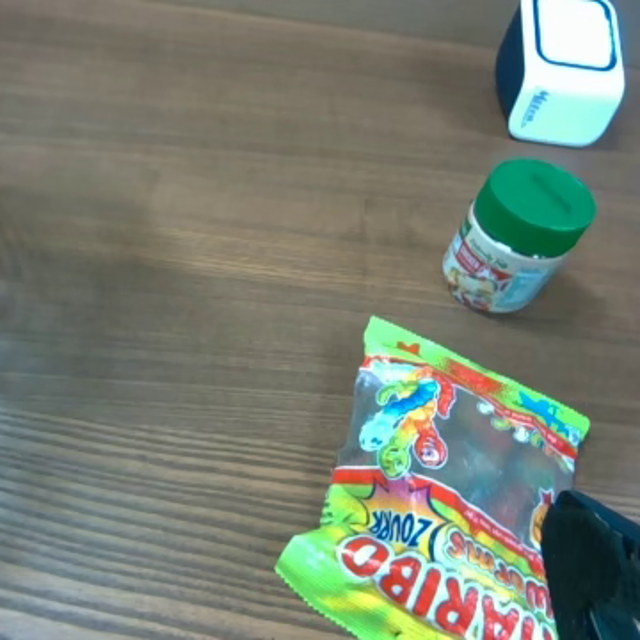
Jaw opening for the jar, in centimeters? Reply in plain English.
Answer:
6.4 centimetres or so.
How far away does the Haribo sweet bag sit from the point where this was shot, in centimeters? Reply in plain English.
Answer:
It's roughly 25.8 centimetres from the lens.
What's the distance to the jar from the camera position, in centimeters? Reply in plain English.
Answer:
It's roughly 33.7 centimetres from the lens.
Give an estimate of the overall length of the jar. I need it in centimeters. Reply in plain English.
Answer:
10.3 centimetres.
